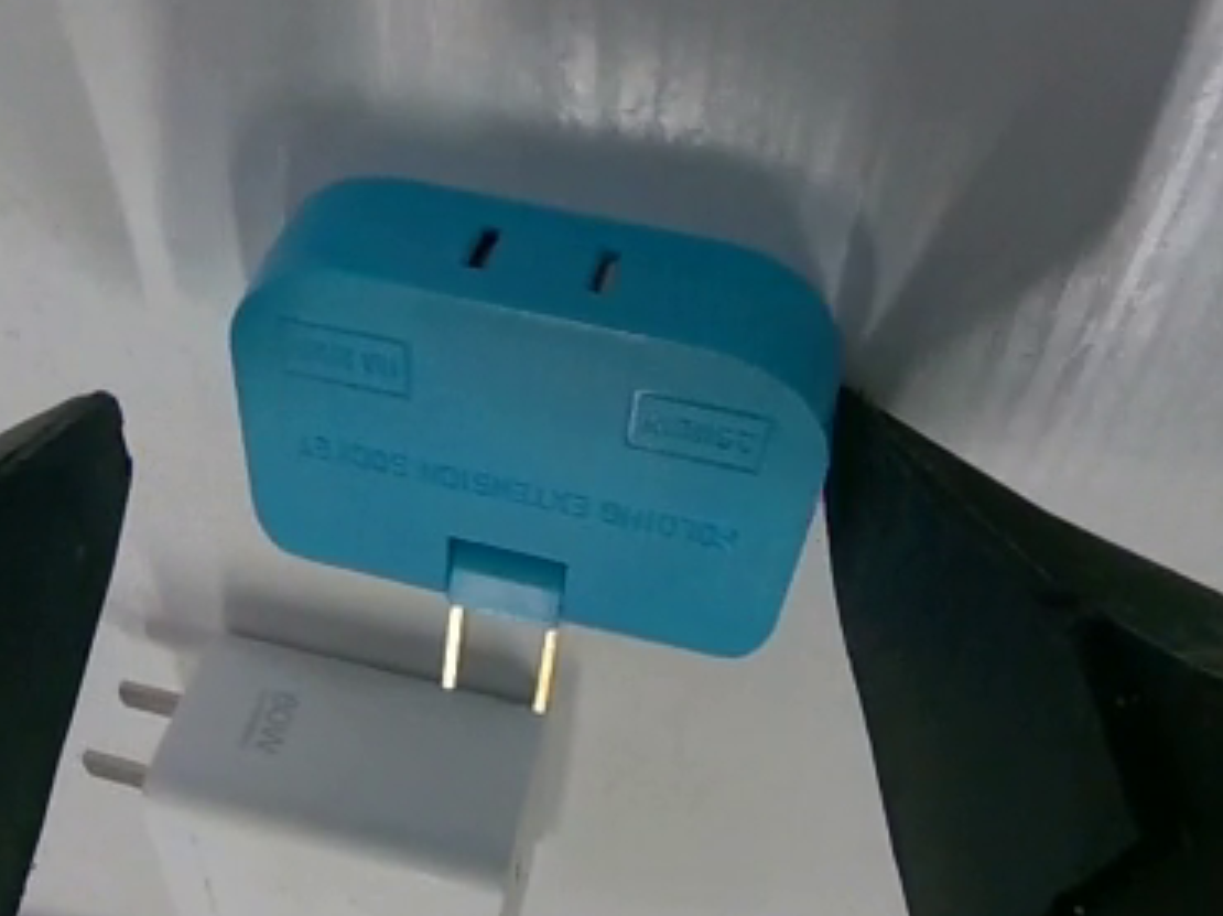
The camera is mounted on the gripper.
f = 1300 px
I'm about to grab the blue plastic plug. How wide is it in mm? Approximately 63 mm
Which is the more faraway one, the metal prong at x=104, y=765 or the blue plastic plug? The metal prong
